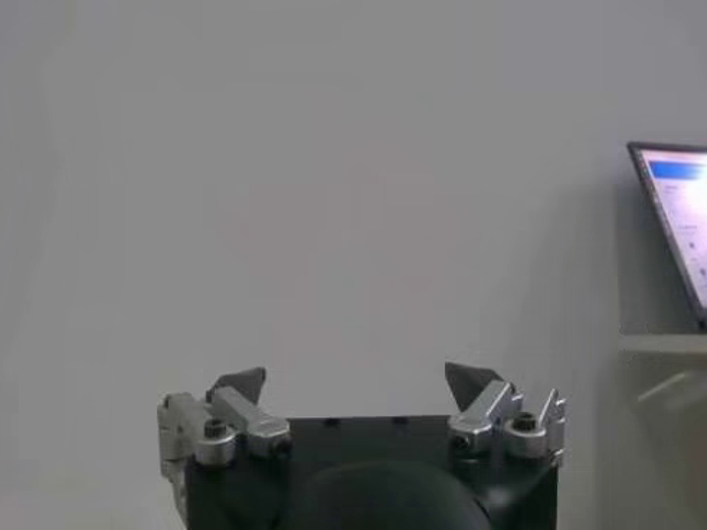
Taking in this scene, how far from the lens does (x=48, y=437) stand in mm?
500

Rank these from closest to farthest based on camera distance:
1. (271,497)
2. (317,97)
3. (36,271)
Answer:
(271,497)
(36,271)
(317,97)

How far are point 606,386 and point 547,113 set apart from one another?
0.370 meters

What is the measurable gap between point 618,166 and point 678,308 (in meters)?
0.209

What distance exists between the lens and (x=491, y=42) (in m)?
0.649

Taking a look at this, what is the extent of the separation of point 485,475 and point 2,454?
1.835 ft

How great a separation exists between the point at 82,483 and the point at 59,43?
0.491 metres

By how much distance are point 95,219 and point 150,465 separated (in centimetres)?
28.2

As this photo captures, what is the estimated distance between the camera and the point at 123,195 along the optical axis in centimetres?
53.8

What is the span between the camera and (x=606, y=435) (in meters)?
0.601

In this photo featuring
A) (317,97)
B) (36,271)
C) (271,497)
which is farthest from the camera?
(317,97)

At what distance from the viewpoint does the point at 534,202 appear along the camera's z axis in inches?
24.84

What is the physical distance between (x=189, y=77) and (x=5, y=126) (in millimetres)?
210

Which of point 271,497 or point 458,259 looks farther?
point 458,259

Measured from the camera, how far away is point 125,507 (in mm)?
503

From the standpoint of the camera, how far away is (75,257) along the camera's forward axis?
523 millimetres

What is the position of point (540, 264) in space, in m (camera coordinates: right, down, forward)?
(0.243, -0.001, 0.621)

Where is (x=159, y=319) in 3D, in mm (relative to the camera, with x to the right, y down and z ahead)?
(-221, 61, 532)

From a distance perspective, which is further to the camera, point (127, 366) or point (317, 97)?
point (317, 97)

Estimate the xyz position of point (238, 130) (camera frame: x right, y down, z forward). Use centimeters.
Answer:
(-13.9, -16.2, 57.1)

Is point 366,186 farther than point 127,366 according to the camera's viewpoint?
Yes

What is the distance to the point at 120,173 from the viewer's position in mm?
540

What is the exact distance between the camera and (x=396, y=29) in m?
0.626
